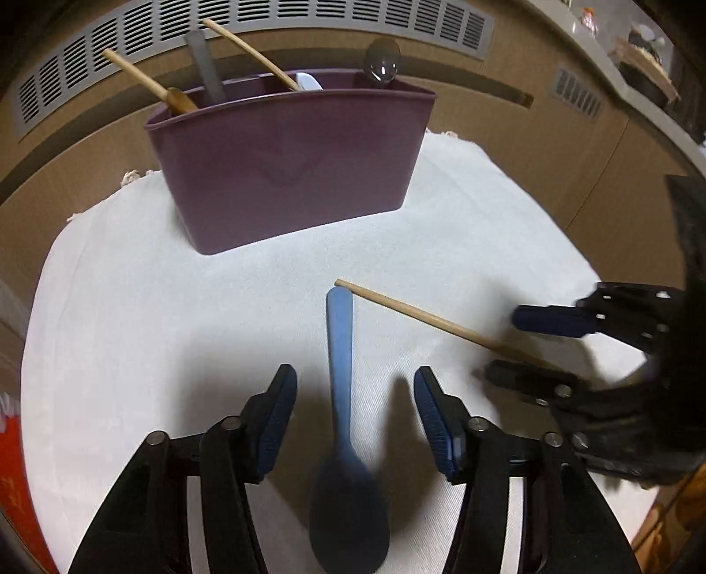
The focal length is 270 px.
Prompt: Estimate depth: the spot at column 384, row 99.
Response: 12.9 cm.

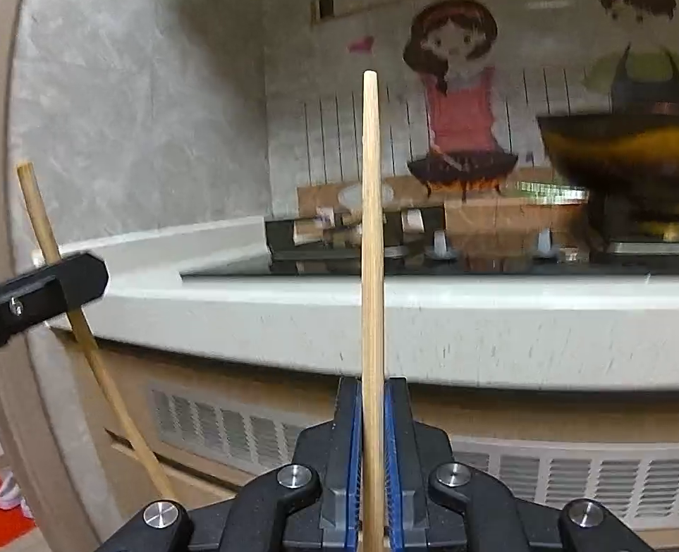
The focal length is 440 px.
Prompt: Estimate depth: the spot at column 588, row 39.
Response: 62.9 cm.

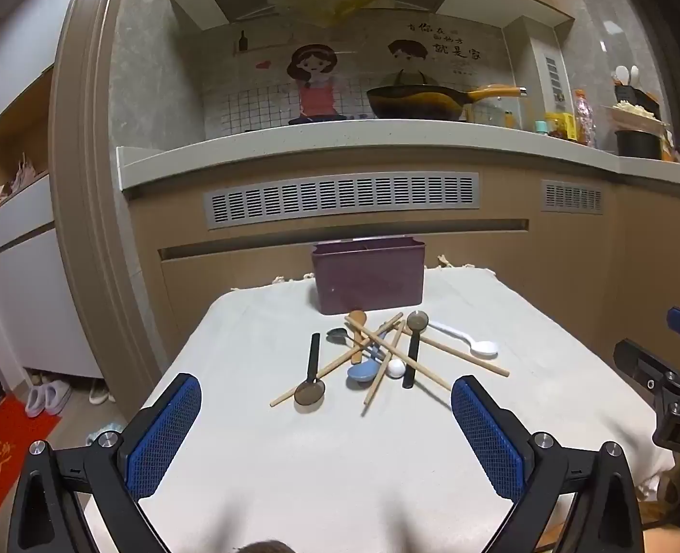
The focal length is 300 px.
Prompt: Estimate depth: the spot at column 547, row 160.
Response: 56.4 cm.

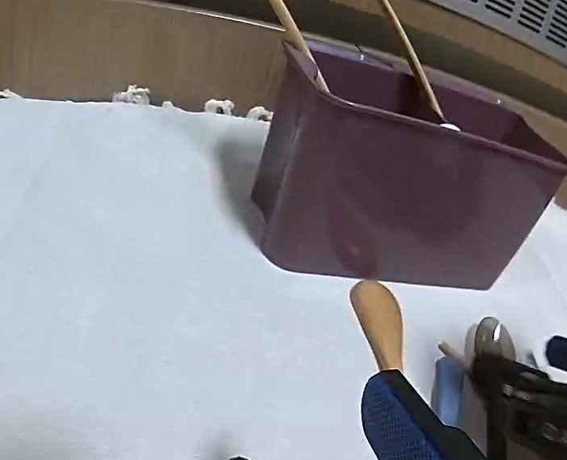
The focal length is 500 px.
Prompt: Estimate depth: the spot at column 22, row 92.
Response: 33.3 cm.

